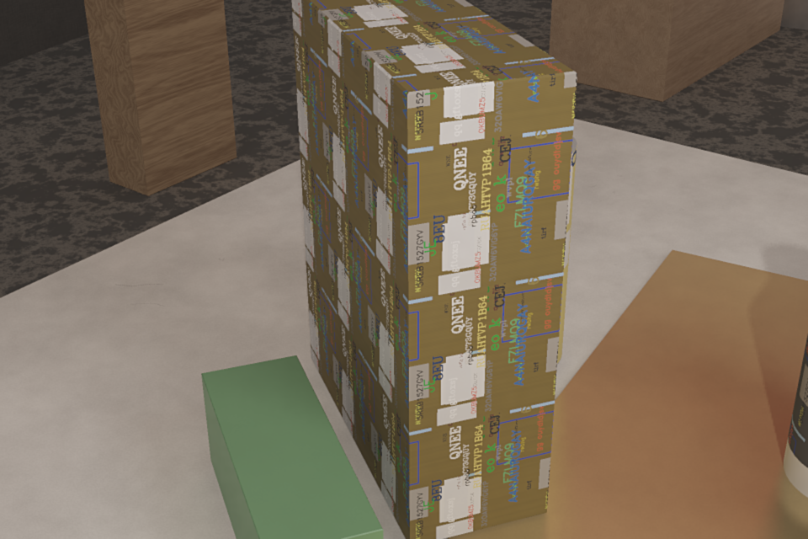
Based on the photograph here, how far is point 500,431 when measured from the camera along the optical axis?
0.479 metres

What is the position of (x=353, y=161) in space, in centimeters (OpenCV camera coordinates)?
(-2.1, -4.6, 47.4)

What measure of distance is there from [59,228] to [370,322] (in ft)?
7.047

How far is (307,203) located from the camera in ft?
1.873

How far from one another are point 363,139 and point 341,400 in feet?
0.551

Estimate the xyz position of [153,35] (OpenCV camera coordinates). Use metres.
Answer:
(-0.561, -0.524, 2.517)

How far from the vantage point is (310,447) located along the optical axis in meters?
0.473

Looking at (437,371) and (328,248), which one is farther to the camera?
(328,248)

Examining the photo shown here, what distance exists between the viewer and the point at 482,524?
19.72 inches

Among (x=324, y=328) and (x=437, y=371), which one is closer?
(x=437, y=371)

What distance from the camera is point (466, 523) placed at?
49.7cm

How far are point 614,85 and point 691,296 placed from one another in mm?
2669

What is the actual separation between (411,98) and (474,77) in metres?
0.027

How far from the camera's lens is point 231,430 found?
483mm

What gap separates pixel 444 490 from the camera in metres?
0.484

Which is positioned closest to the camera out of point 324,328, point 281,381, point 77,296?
point 281,381

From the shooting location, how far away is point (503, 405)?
474mm

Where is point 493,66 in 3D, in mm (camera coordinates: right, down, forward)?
(33, -76, 419)

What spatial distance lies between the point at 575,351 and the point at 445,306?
0.707 ft

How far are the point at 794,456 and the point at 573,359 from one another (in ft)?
0.465

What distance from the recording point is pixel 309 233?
0.579 m

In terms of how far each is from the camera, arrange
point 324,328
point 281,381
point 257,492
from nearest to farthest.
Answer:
point 257,492
point 281,381
point 324,328
